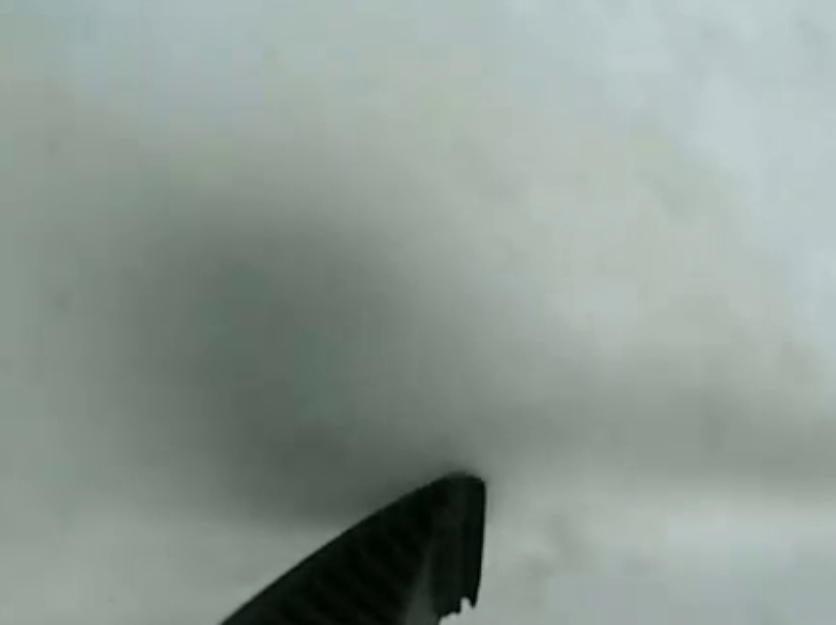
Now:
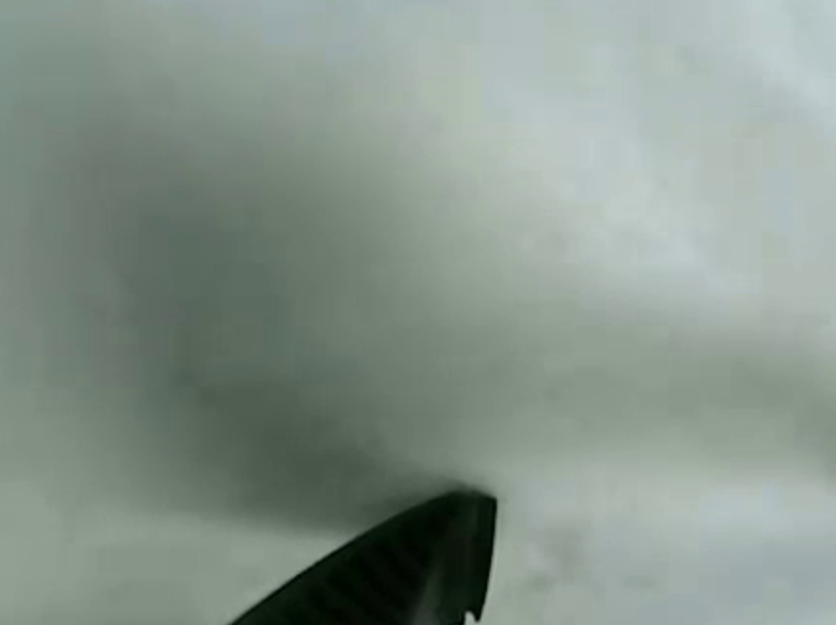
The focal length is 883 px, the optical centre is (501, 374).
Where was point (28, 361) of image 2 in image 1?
[16, 361]
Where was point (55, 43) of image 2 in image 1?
[23, 50]
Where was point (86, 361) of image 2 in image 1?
[70, 359]
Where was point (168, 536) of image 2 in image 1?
[159, 538]
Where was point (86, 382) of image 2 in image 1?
[71, 381]
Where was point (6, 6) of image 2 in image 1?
out of view
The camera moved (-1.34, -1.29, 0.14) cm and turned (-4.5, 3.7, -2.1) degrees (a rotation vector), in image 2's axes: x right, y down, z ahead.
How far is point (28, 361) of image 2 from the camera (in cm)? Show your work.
In image 1: (16, 361)
Lens distortion: small
Corrected for the turn = (16, 361) rotated by (4.5, -3.7, 2.1) degrees = (-62, 270)
Disparity in y = 270 − 361 = -91 px
Pixels from centre = 270 − 374 = -104 px
Depth = (focal length × move down − pixels from centre × move ahead) ÷ disparity = (883 × (-1.29) − (-104) × 0.14) ÷ (-91) = (-1139.07 − (-14.56)) ÷ (-91) = -1124.51 ÷ (-91) = 12.4 cm
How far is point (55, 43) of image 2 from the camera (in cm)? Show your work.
In image 1: (23, 50)
Lens distortion: small
Corrected for the turn = (23, 50) rotated by (4.5, -3.7, 2.1) degrees = (-57, -66)
Disparity in x = -57 − 55 = -112 px
Pixels from centre = -57 − 501 = -558 px
Depth = (focal length × move right − pixels from centre × move ahead) ÷ disparity = (883 × (-1.34) − (-558) × 0.14) ÷ (-112) = (-1183.22 − (-78.12)) ÷ (-112) = -1105.1 ÷ (-112) = 9.9 cm
